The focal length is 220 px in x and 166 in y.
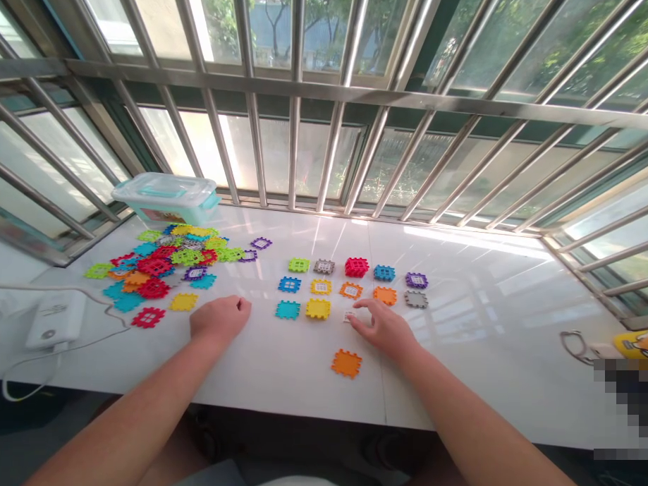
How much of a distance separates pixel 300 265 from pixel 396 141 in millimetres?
510

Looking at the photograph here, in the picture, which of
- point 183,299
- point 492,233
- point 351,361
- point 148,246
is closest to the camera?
point 351,361

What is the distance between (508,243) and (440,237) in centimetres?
26.8

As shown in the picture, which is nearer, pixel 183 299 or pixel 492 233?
pixel 183 299

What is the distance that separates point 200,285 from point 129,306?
153 millimetres

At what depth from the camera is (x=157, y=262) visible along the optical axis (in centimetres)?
51.9

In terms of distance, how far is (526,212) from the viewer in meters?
0.827

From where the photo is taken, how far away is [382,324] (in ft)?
1.347

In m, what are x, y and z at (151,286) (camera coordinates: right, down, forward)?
(-0.402, 0.134, 0.474)

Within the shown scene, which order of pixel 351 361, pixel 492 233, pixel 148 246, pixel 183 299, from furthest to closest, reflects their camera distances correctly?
pixel 492 233 > pixel 148 246 > pixel 183 299 > pixel 351 361

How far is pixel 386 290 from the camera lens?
552 millimetres

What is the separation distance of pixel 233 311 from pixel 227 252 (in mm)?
233

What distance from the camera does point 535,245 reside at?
83.9cm

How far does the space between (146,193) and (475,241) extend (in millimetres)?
1118

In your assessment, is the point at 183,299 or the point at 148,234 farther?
the point at 148,234

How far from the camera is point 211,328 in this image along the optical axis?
0.380 m

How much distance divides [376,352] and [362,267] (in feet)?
0.796

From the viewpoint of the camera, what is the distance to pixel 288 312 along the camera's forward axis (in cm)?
48.0

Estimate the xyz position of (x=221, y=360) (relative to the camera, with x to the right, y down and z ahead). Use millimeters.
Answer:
(-190, 289, 380)

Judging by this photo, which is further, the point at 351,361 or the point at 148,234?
the point at 148,234

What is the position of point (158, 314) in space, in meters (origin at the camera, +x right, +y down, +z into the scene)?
(-0.362, 0.207, 0.441)

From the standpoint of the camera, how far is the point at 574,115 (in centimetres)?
48.7

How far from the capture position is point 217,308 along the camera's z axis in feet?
1.378
